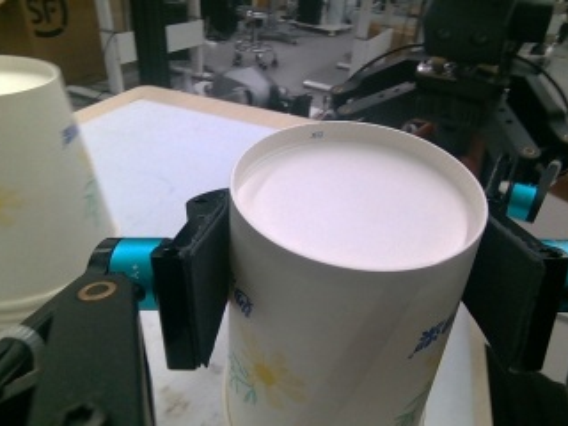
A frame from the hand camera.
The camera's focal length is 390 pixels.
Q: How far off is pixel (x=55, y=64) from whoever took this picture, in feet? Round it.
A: 7 feet
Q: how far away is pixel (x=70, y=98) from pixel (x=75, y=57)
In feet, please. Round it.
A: 1 foot
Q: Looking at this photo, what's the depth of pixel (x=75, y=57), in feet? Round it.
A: 8 feet
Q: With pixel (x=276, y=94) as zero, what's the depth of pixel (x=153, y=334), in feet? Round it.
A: -6 feet
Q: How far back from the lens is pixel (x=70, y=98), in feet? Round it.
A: 7 feet
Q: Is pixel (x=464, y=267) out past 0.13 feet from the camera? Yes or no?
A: yes
